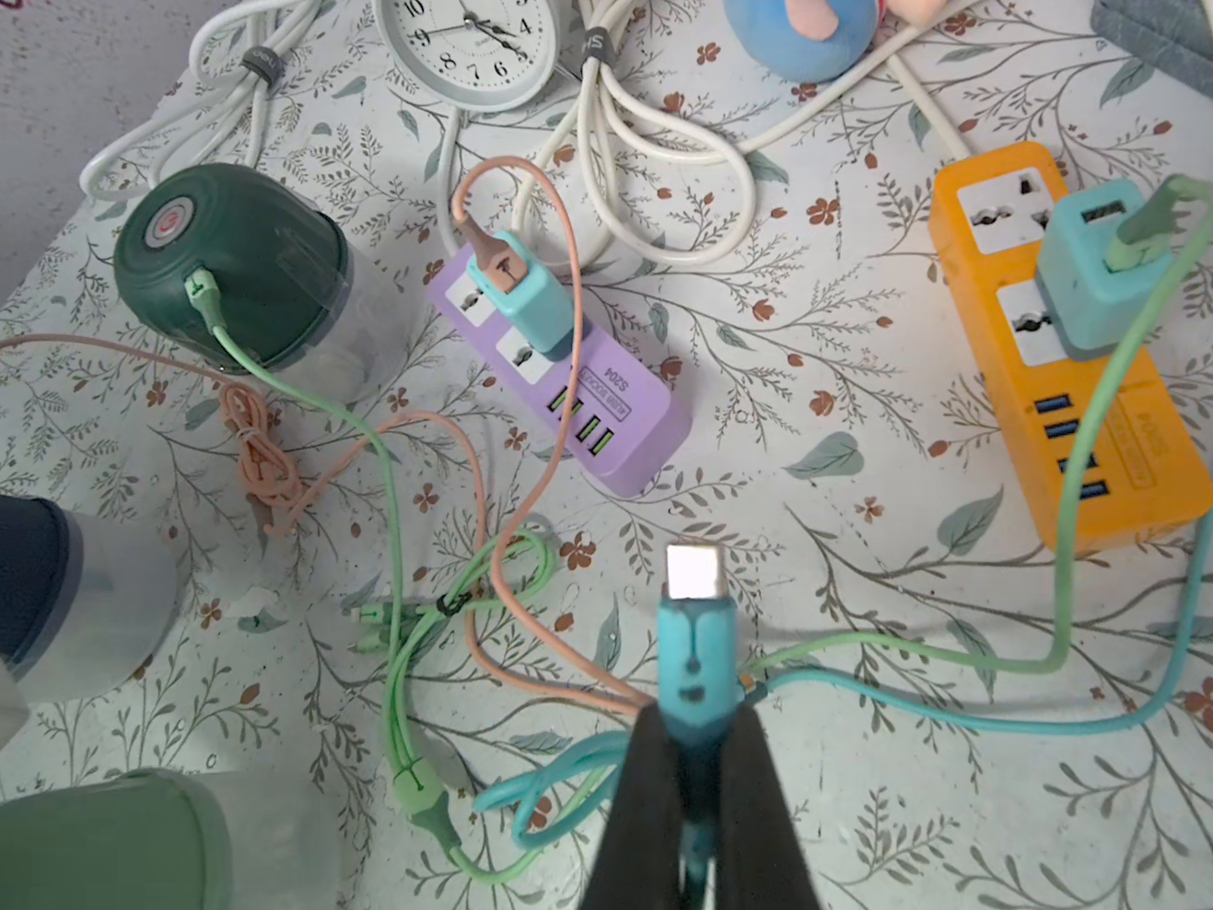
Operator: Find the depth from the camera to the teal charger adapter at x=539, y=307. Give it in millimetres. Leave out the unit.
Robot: 262
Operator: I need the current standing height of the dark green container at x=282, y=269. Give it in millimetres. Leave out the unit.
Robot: 114
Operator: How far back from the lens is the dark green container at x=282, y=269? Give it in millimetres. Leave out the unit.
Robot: 284
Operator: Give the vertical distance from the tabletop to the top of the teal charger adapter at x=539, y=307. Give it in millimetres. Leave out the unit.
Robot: 76
